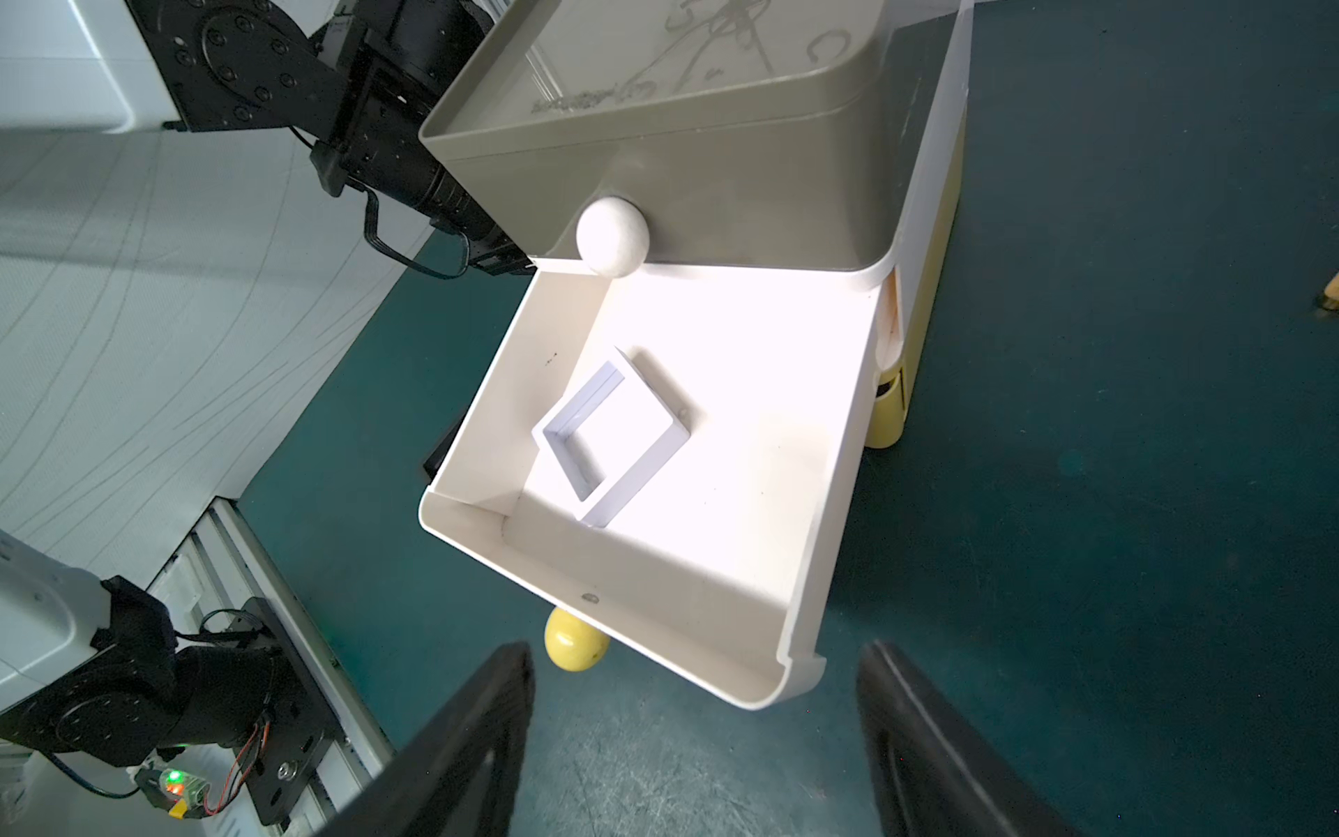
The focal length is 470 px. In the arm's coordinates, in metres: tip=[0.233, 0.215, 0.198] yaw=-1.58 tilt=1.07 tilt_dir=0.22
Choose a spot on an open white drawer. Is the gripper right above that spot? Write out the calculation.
Open white drawer: at (760, 347)
Spot straight below the gripper: (768, 701)
Error right in the image: about 0.005 m
Error up in the image: about 0.151 m
Image right, in the arm's axes = (cos(yaw), sin(yaw)) = (cos(-1.58), sin(-1.58)) = (-0.009, -1.000)
Image up, in the arm's axes = (-sin(yaw), cos(yaw)) = (1.000, -0.009)
Move = error right * image right + error up * image up = 0.005 * (-0.009, -1.000) + 0.151 * (1.000, -0.009) = (0.151, -0.006) m
Target = tip + move = (0.233, 0.215) + (0.151, -0.006) = (0.384, 0.209) m
Length of the move = sqrt(0.151^2 + (-0.006)^2) = 0.151 m
Lined up (within 0.02 m)? 0.151 >= 0.02, so no
